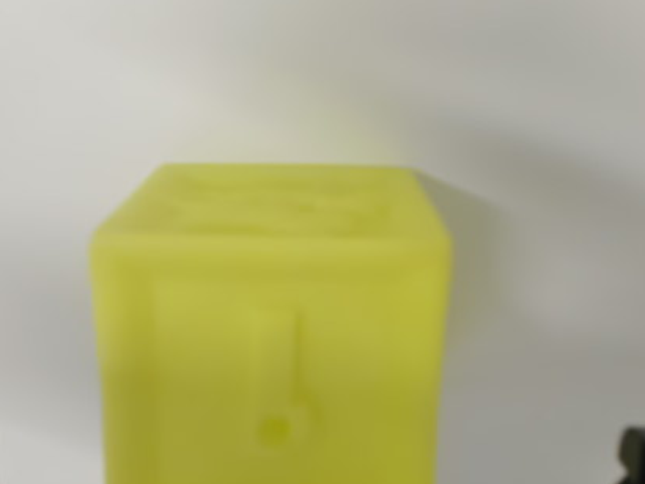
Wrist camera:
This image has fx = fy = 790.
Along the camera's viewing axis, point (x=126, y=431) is 5.1 inches out.
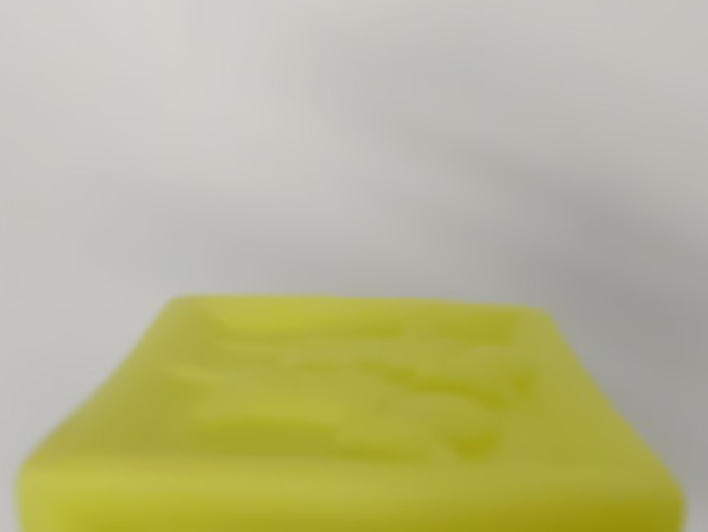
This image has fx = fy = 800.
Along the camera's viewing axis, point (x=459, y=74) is 13.8 inches out.
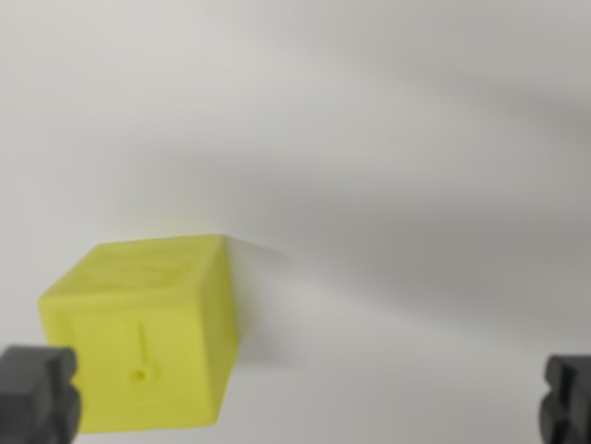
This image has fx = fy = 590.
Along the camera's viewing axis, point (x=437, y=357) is 10.4 inches out.
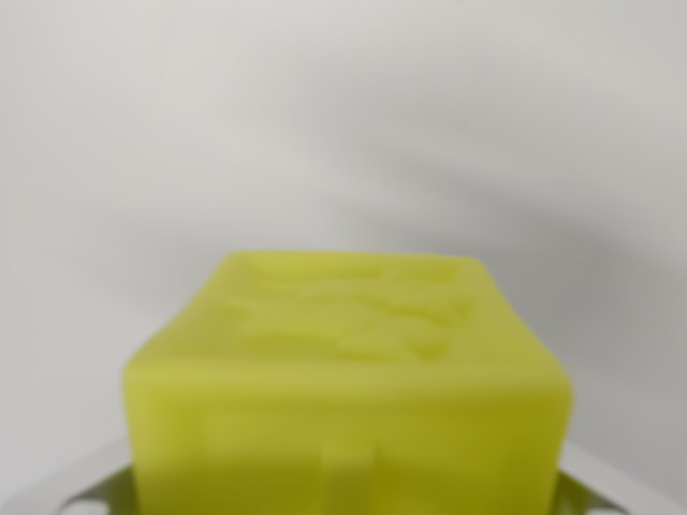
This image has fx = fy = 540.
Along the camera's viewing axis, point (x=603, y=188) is 8.7 inches out.
